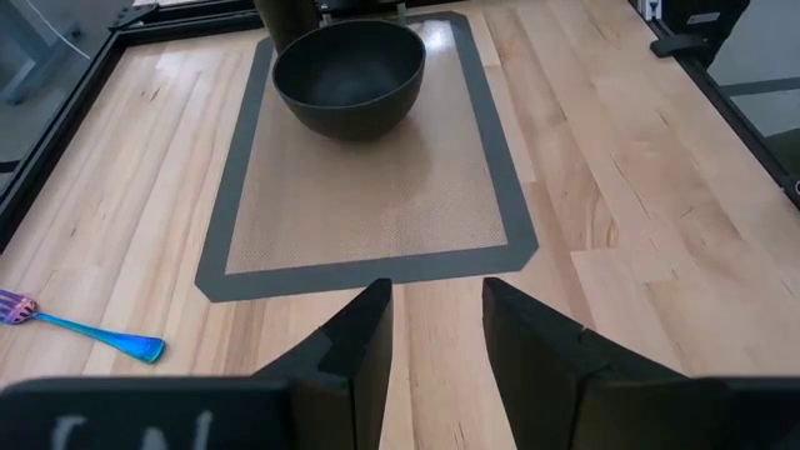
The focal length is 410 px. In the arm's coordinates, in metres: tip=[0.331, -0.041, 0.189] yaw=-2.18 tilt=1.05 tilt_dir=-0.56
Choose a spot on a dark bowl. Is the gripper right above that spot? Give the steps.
Dark bowl: pixel (348, 70)
Spot straight below the gripper: below the image
Error right in the image ~ -0.086 m
Error up in the image ~ 0.371 m
Image right, in the arm's axes = (cos(yaw), sin(yaw)) = (cos(-2.18), sin(-2.18)) = (-0.572, -0.820)
Image up, in the arm's axes = (-sin(yaw), cos(yaw)) = (0.820, -0.572)
Move = error right * image right + error up * image up = -0.086 * (-0.572, -0.820) + 0.371 * (0.820, -0.572) = (0.353, -0.142) m
New position = tip + move = (0.331, -0.041) + (0.353, -0.142) = (0.684, -0.183) m
Length of the move = sqrt(0.353**2 + (-0.142)**2) = 0.380 m
Lined up (within 0.02 m)? 0.380 >= 0.02, so no
